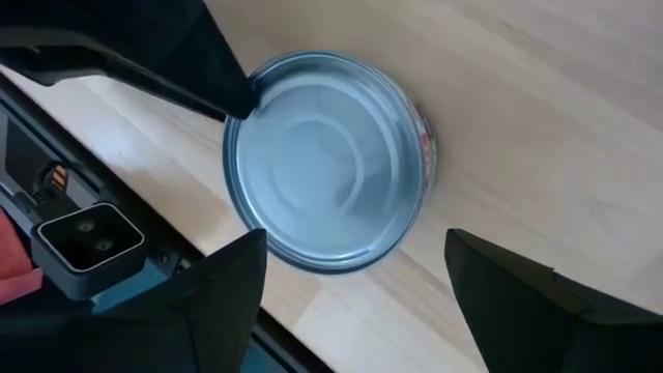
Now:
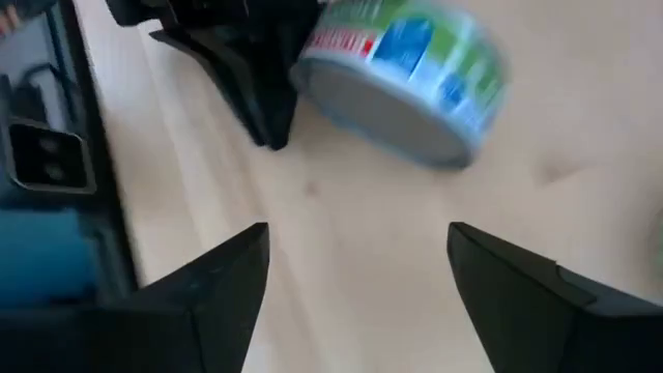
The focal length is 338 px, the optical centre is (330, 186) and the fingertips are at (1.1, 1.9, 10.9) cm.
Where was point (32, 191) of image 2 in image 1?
[99, 270]
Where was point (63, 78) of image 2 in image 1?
[69, 164]
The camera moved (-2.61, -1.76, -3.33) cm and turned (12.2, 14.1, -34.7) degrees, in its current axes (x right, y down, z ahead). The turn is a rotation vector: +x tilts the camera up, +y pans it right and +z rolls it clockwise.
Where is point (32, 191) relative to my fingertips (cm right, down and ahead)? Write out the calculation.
Same point in image 1: (99, 270)
Lens distortion: small
Without the rotation = (99, 270) rotated by (-12.2, -14.1, 34.7) degrees = (-94, 153)
Parallax in x = -94 - 32 = -126 px
Pixels from centre = -94 - 330 = -424 px
Depth = (focal length · move right - pixels from centre · move ahead) / parallax = (338 · (-2.61) - (-424) · (-3.33)) / (-126) = (-882.18 - 1411.92) / (-126) = -2294.1 / (-126) = 18.2 cm
Right of the camera ≈ -16.2 cm
Down from the camera ≈ 0.3 cm
Offset = (right, down, depth) - fingertips = (-16.2, 0.3, 18.2) - (1.1, 1.9, 10.9) = (-17.3, -1.6, 7.3) cm
Would closing now pinch that exact spot? no
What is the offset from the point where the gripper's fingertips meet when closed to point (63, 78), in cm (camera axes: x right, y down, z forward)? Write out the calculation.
Same point in image 1: (69, 164)
Lens distortion: small
Without the rotation = (69, 164) rotated by (-12.2, -14.1, 34.7) degrees = (-20, 34)
Parallax in x = -20 - 63 = -83 px
Pixels from centre = -20 - 330 = -350 px
Depth = (focal length · move right - pixels from centre · move ahead) / parallax = (338 · (-2.61) - (-350) · (-3.33)) / (-83) = (-882.18 - 1165.5) / (-83) = -2047.68 / (-83) = 24.7 cm
Right of the camera ≈ -19.7 cm
Down from the camera ≈ -8.0 cm
Offset = (right, down, depth) - fingertips = (-19.7, -8.0, 24.7) - (1.1, 1.9, 10.9) = (-20.8, -9.9, 13.8) cm
Would closing now pinch that exact spot? no
